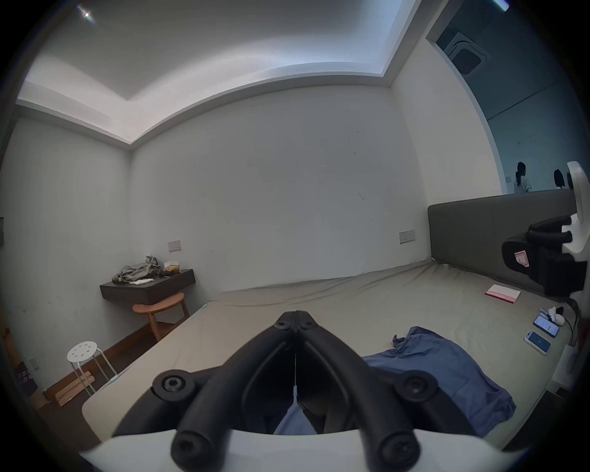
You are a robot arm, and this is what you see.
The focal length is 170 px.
distance the point at column 328, row 163 to the point at column 352, row 199 (m) = 0.36
the point at column 244, row 87 vs the point at column 151, row 206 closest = point at column 244, row 87
real distance the point at column 208, row 212 to the point at column 242, row 283 (m) = 0.71
Euclidean the point at column 244, row 87–the point at column 273, row 99 (m) = 0.31
the point at column 328, row 163 depth (from camera) (m) = 1.37
the point at column 273, row 99 depth from viewpoint (m) = 1.34
sensor-to-point at column 352, row 199 distance (m) = 1.38
the point at column 208, row 212 depth estimate (m) = 1.44
